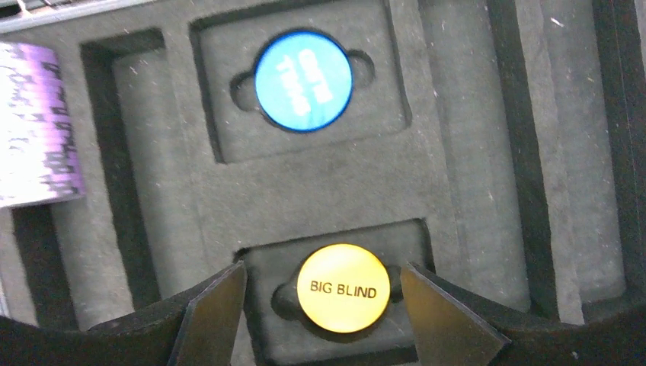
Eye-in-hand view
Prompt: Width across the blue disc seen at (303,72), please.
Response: 1.9 in.

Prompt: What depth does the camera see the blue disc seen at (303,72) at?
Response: 6.5 in.

